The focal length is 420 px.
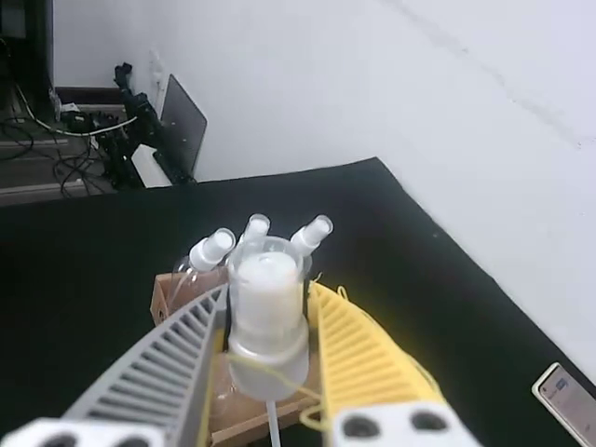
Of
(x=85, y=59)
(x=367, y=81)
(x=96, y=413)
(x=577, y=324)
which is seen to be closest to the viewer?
(x=96, y=413)

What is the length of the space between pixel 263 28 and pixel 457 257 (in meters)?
0.71

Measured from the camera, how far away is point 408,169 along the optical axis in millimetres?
771

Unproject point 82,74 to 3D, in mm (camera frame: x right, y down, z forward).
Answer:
(-868, -603, 1796)

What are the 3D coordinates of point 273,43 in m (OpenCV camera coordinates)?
(-0.035, -0.416, 1.014)

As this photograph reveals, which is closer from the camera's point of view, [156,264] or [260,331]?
[260,331]

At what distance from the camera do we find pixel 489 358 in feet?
1.83

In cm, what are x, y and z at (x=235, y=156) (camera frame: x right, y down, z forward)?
(-15.7, -18.1, 125.6)

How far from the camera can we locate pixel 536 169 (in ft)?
1.96

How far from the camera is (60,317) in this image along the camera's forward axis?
400 millimetres

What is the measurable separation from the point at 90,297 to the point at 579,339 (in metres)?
0.64

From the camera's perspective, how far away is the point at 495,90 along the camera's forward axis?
61.8 cm

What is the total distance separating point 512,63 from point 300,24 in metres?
0.48

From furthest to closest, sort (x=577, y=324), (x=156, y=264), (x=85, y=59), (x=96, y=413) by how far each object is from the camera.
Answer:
(x=85, y=59) > (x=577, y=324) > (x=156, y=264) > (x=96, y=413)

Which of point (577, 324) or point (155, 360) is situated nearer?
point (155, 360)

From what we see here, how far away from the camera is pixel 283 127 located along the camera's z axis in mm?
1046

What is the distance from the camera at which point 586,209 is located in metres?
0.56

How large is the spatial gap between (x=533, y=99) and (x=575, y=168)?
0.353 ft

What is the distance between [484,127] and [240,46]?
71.7 cm

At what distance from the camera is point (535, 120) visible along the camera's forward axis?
0.58 meters

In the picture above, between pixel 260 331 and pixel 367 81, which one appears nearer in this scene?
pixel 260 331

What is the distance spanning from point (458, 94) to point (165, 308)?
54.4 cm

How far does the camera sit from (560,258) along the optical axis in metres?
0.60
